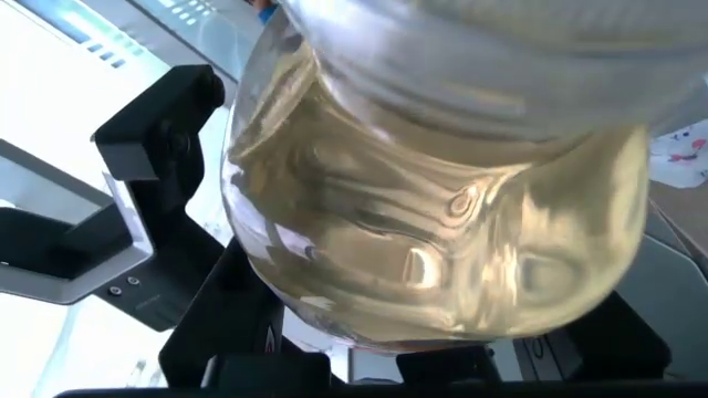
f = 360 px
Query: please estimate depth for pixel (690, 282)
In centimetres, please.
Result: 98.5cm
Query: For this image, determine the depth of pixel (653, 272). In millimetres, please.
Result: 1068mm
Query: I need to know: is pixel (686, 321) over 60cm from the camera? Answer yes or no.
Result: Yes
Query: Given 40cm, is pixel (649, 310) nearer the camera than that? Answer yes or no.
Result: No
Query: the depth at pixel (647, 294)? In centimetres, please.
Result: 104.1cm
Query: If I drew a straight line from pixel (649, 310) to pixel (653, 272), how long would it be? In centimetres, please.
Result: 12.4cm
